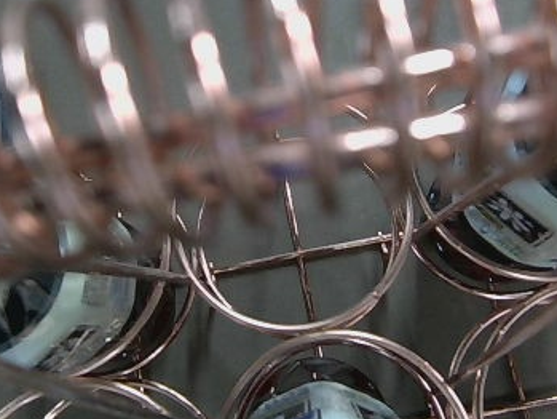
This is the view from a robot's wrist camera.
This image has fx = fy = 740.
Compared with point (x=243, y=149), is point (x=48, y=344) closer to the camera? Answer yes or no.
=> No.
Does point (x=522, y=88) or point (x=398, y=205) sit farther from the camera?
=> Point (x=398, y=205).
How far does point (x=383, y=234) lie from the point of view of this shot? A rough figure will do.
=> 37 centimeters.
